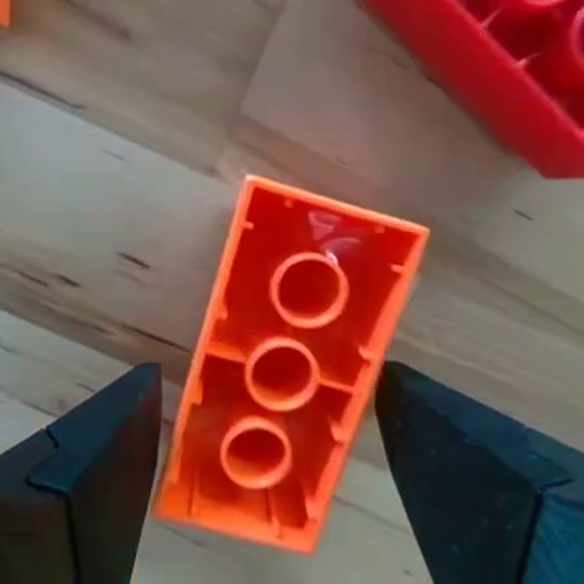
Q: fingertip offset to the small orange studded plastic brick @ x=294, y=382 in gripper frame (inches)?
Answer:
Right 0.1 inches, up 0.2 inches and back 0.4 inches
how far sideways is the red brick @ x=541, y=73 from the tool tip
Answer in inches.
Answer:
Right 1.7 inches
